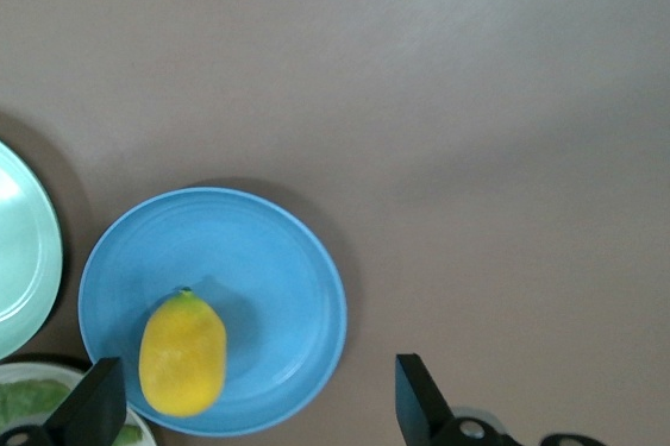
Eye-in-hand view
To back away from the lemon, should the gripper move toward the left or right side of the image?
Right.
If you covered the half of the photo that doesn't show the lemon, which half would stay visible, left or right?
Left.
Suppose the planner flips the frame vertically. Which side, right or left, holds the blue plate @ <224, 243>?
Left.
